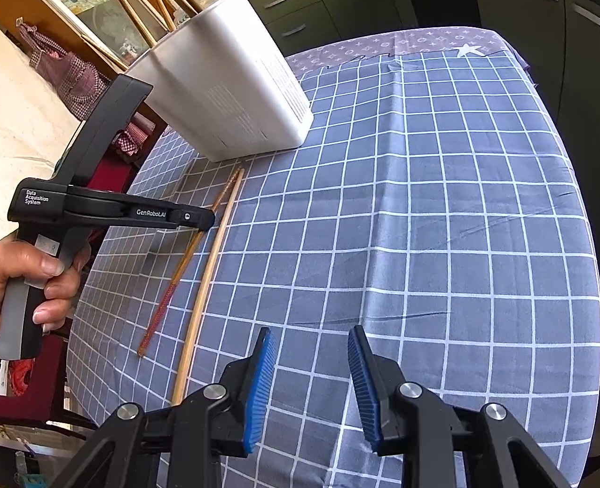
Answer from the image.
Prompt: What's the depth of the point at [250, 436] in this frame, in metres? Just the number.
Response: 0.066

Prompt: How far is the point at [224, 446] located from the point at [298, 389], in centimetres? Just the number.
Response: 10.8

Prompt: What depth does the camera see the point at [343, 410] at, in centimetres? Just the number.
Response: 14.3

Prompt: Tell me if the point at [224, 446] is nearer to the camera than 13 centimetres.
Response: Yes.

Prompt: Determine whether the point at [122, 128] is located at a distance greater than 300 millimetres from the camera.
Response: No.

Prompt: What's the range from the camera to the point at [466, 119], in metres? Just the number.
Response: 0.197

